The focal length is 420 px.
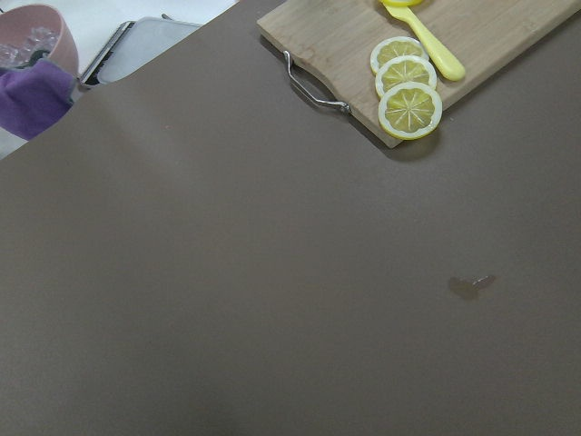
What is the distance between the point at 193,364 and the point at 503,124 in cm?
35.1

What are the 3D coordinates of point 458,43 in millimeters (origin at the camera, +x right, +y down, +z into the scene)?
(167, -177, 420)

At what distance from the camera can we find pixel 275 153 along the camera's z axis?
431mm

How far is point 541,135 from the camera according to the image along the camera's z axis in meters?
0.378

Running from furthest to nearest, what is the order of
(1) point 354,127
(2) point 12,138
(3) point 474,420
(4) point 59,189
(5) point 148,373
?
(2) point 12,138 → (4) point 59,189 → (1) point 354,127 → (5) point 148,373 → (3) point 474,420

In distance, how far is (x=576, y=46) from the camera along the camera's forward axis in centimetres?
41.0

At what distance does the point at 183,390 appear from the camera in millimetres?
350

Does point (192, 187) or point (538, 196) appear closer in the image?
point (538, 196)

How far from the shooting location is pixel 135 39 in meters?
0.668

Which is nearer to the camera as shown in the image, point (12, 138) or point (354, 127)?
point (354, 127)

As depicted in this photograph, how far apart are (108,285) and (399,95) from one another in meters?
0.331

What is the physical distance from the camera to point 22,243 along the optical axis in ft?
1.483

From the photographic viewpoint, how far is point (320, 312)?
353 millimetres

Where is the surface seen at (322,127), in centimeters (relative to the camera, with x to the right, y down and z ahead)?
(3.2, -9.5, 43.3)

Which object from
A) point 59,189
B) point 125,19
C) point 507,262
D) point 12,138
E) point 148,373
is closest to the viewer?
point 507,262

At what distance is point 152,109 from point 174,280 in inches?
8.64

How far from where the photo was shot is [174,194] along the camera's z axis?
0.437 m

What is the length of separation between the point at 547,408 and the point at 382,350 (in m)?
0.117

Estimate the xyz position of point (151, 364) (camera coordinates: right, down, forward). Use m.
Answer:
(-0.121, 0.125, 0.365)

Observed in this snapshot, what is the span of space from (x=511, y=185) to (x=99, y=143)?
43.6cm

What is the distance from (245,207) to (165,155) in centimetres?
12.0

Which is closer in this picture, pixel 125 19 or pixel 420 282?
pixel 420 282

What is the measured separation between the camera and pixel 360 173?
401 mm
